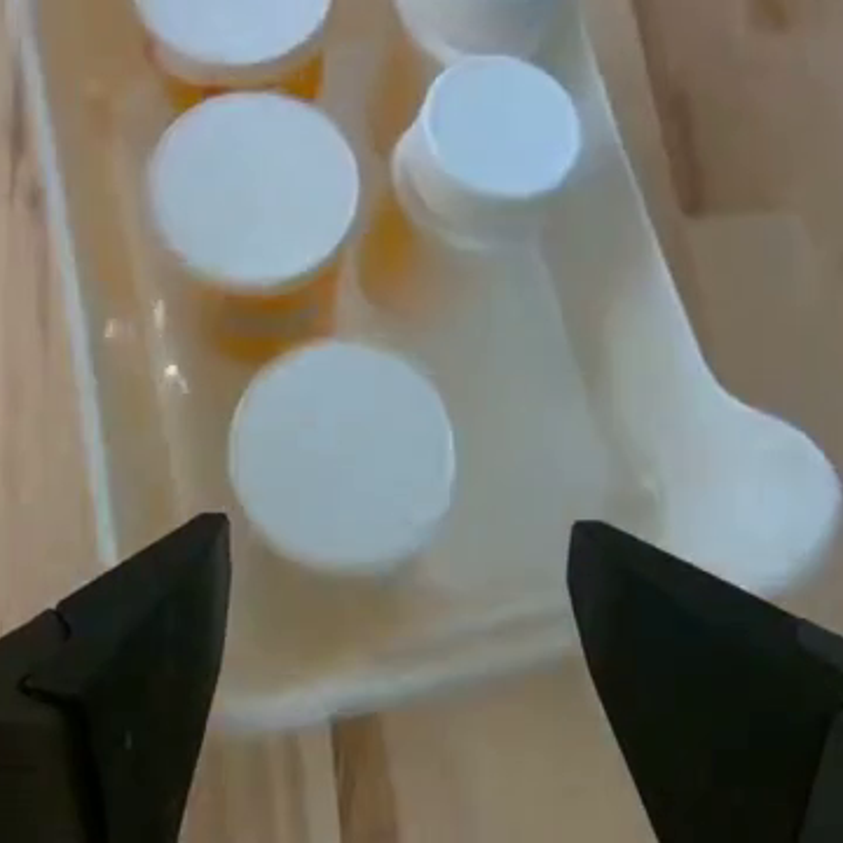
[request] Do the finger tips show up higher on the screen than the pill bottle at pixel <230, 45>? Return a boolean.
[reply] False.
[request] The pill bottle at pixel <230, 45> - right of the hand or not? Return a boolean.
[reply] false
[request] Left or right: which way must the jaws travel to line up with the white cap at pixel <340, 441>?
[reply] Left.
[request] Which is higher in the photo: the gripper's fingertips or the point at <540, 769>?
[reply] In the photo, the gripper's fingertips appear higher than the point at <540, 769>.
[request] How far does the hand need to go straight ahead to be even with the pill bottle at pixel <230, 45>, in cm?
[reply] 9.1 centimetres along the approach axis.
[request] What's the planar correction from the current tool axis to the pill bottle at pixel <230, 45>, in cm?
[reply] Move 3.6 centimetres to the left and 7.8 centimetres up.
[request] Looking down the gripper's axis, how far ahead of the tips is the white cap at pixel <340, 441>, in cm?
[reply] Close to 4.9 centimetres.
